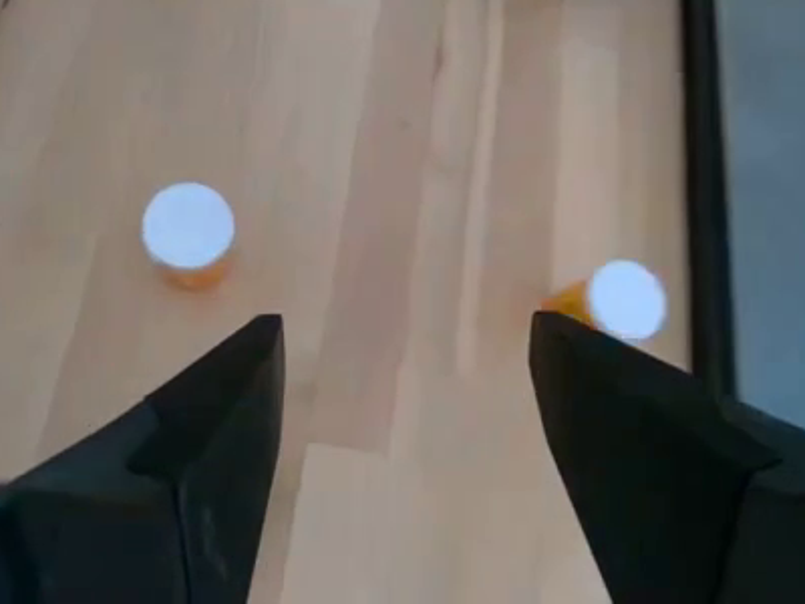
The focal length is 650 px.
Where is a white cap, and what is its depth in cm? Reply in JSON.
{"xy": [190, 224], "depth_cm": 32.6}
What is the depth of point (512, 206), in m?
0.44
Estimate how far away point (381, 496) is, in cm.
36.5
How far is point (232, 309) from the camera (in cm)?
38.2
